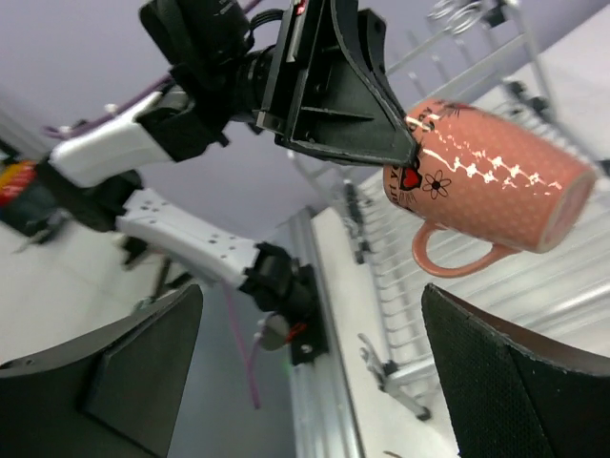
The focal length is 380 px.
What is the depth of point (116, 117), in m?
0.383
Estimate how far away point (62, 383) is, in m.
0.071
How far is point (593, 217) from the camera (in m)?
0.440
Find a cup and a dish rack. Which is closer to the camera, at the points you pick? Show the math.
Cup: pixel (486, 180), depth ≈ 17.4 cm
Dish rack: pixel (564, 281), depth ≈ 41.7 cm
Depths: 17.4 < 41.7
Closer: cup
